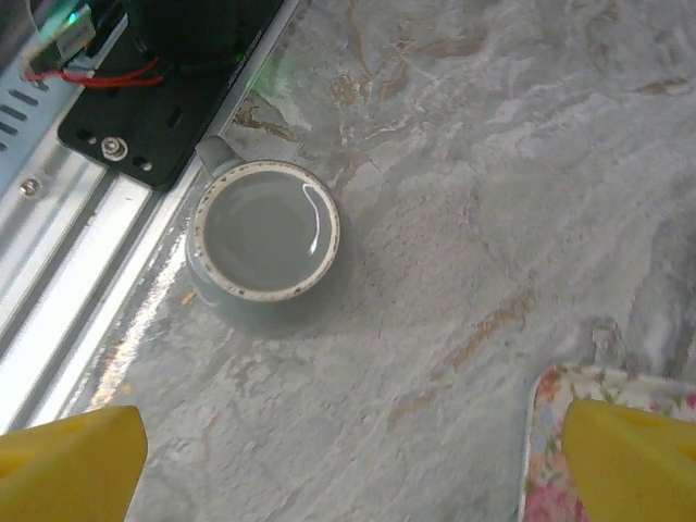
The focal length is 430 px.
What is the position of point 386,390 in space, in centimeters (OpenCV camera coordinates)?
(2.2, 7.5, 24.7)

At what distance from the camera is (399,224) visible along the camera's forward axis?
26.6 cm

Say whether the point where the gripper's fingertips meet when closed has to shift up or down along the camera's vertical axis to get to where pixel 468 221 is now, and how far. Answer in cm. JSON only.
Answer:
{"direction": "up", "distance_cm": 6.1}

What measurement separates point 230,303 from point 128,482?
72 mm

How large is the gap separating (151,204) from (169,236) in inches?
0.87

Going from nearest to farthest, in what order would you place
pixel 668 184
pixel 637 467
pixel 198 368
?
1. pixel 637 467
2. pixel 198 368
3. pixel 668 184

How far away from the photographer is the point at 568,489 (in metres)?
0.25

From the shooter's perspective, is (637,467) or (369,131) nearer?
(637,467)

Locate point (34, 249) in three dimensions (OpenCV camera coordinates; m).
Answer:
(-0.177, -0.007, 0.236)

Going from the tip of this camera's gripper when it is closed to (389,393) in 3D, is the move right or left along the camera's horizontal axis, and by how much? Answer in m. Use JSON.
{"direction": "right", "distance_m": 0.022}

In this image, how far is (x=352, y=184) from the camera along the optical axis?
0.27 m

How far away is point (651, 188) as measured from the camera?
294mm

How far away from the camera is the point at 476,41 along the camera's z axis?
0.30 meters

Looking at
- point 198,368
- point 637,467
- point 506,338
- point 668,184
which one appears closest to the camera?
point 637,467

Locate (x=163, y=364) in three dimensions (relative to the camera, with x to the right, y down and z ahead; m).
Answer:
(-0.103, 0.057, 0.234)

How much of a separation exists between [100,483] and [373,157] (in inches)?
9.02

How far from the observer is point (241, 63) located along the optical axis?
0.27m

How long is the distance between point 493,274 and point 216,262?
182 mm

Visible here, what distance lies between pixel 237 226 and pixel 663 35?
14.23 inches

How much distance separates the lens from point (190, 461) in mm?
227

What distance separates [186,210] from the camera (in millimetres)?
251

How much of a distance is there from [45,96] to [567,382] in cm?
35.9

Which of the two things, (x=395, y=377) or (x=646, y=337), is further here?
(x=646, y=337)

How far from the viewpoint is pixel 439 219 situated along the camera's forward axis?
0.27m

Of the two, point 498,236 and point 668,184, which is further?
point 668,184

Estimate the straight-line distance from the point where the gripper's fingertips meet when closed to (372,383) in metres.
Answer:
0.16

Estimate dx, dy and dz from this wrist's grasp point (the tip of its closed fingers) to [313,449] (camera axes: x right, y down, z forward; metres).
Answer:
(-0.021, 0.070, 0.143)
